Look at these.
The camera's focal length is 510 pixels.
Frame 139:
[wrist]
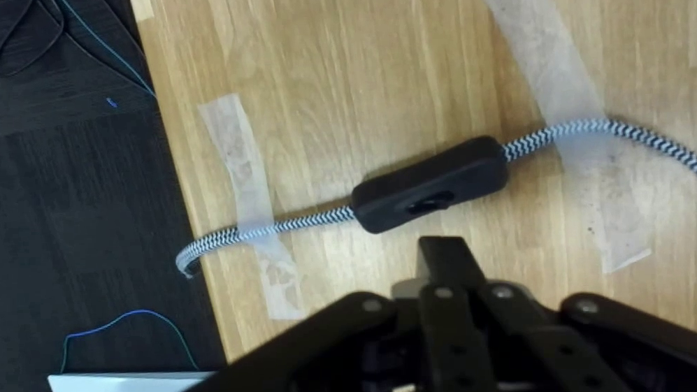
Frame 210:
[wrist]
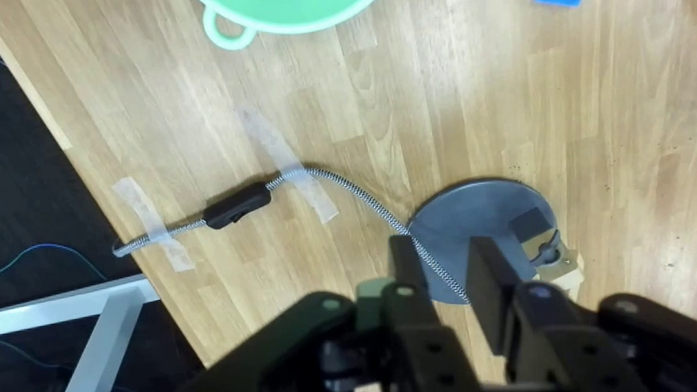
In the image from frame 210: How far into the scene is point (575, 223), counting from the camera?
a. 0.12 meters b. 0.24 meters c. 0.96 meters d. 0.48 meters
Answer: d.
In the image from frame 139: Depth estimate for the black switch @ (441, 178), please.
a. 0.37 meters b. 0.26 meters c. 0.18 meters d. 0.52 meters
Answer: c.
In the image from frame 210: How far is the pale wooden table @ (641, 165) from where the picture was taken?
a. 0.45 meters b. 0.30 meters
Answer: a.
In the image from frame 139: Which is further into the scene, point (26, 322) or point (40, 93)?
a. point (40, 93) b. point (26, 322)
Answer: b.
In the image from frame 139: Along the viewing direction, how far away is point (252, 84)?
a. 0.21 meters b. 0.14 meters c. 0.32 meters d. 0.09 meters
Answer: a.
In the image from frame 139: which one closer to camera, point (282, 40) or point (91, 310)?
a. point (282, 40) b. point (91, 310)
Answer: a.
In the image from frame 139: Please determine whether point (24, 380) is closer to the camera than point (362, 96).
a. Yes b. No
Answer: b.
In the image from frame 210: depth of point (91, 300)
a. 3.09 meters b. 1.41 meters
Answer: b.
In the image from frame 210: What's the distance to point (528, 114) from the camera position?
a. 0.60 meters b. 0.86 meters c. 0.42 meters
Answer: c.
